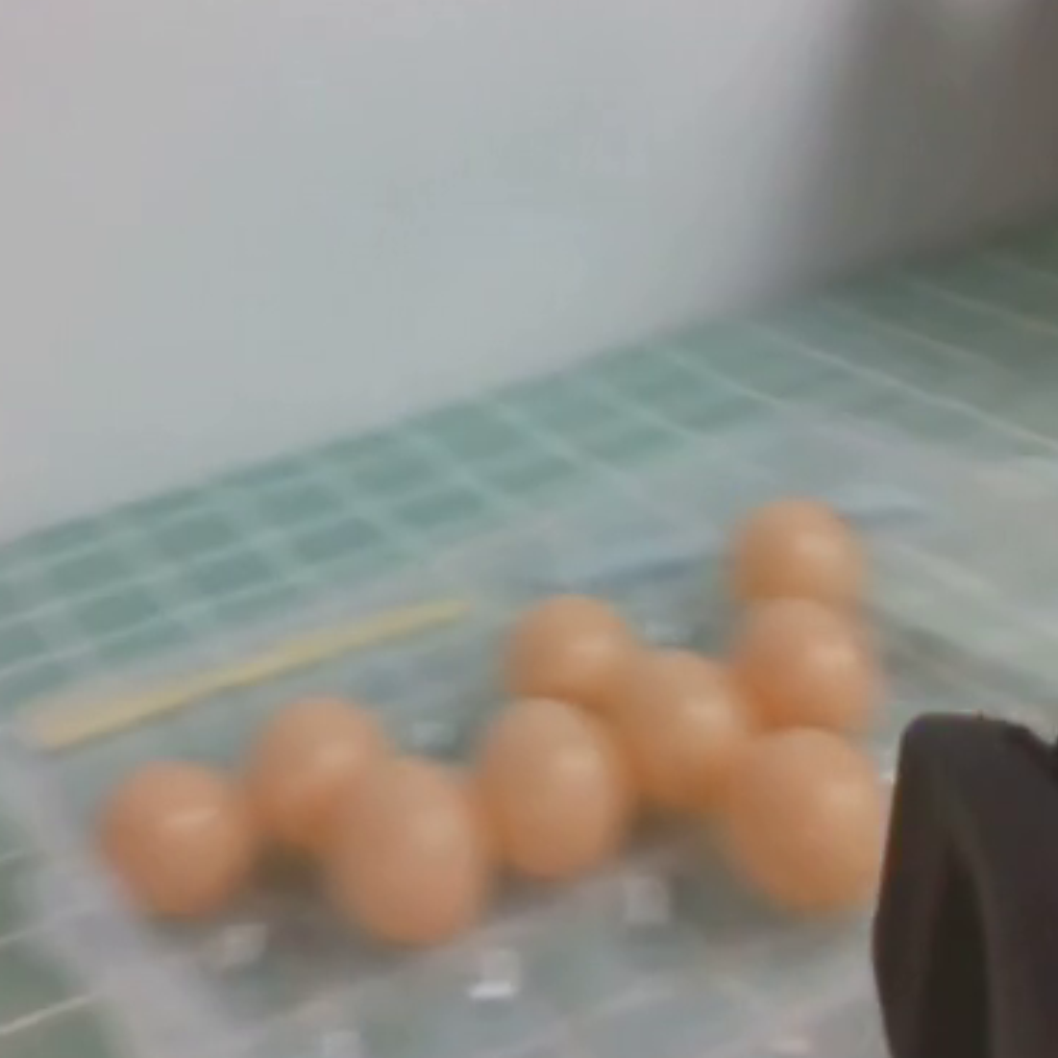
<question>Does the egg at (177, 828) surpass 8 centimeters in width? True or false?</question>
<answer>false</answer>
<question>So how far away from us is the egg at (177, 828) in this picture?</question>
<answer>0.474 meters</answer>
